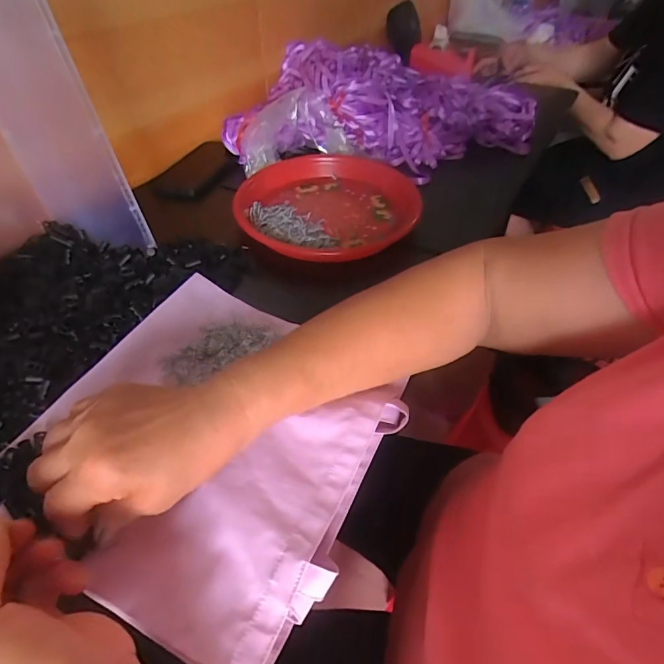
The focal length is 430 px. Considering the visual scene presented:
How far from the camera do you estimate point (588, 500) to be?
21.2cm

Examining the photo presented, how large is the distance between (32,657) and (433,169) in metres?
0.712

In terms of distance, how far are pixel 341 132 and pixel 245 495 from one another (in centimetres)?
54.8

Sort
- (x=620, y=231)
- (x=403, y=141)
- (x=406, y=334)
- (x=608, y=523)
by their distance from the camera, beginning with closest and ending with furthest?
(x=608, y=523) → (x=620, y=231) → (x=406, y=334) → (x=403, y=141)

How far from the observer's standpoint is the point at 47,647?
181 millimetres

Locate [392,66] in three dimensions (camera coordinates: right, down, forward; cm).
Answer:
(10.8, -47.6, 76.9)

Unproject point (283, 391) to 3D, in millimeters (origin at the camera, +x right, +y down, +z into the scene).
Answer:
(-32, 39, 281)

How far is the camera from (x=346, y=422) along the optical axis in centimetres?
32.7

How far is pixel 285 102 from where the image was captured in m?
0.629

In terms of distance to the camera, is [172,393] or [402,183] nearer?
[172,393]

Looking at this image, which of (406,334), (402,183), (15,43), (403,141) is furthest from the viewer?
(403,141)

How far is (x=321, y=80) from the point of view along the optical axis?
68.7cm

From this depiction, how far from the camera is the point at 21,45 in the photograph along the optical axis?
359mm

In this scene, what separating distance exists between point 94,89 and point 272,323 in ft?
1.450

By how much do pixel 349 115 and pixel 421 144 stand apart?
0.428ft

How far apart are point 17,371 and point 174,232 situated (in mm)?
352

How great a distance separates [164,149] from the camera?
0.699m

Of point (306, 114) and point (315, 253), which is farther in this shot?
point (306, 114)

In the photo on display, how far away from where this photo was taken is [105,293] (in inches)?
16.26

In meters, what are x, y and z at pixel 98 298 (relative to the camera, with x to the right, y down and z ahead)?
(-0.223, -0.032, 0.411)

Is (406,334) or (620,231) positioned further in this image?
(406,334)

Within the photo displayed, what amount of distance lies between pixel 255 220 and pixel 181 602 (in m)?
0.431

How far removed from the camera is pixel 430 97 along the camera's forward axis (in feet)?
2.370
